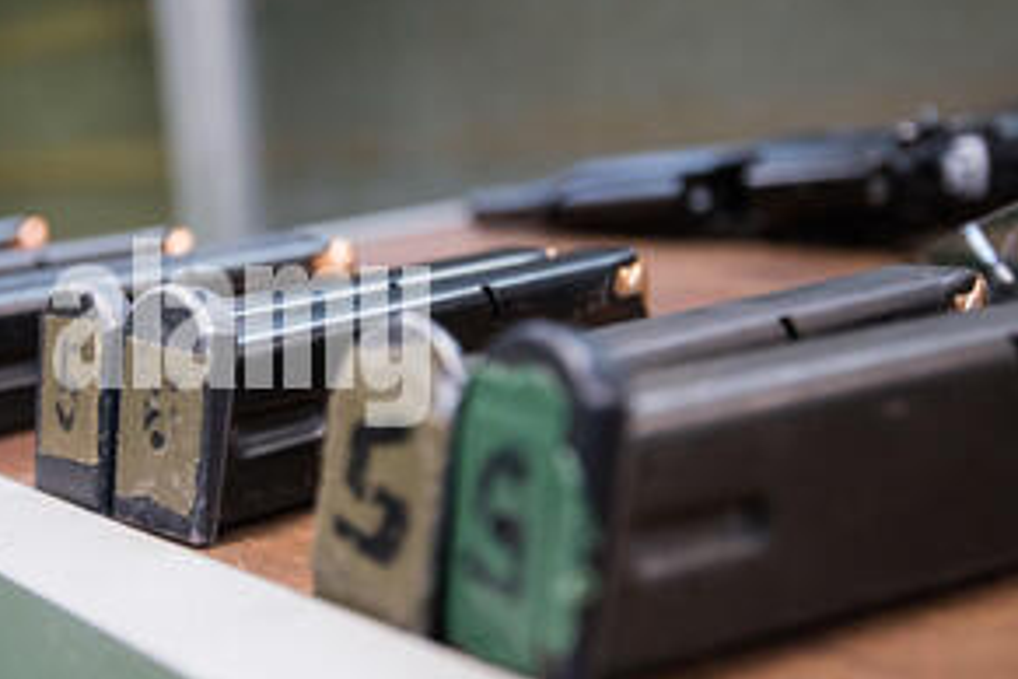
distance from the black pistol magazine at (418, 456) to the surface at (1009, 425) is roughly 82 millimeters
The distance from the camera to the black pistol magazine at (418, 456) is 280 millimeters.
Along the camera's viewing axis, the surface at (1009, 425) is 288 millimeters out.
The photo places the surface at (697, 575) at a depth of 271 millimeters.
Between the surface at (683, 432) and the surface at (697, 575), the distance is 21 millimeters.
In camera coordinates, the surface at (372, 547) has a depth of 292 millimeters.
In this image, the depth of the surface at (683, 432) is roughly 262 millimeters.
